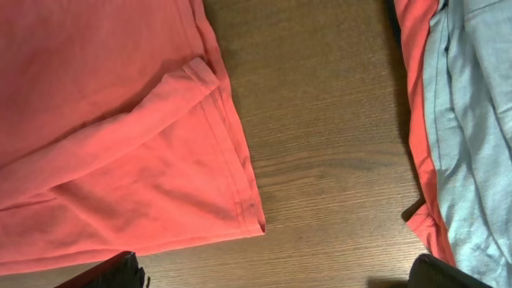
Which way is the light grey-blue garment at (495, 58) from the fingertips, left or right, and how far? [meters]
right by 0.145 meters
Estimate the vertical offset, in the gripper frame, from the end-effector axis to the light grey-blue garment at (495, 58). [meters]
up by 0.054 meters
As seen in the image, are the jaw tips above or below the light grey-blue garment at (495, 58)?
below
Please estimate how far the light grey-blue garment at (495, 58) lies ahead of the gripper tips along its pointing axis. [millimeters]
133 millimeters
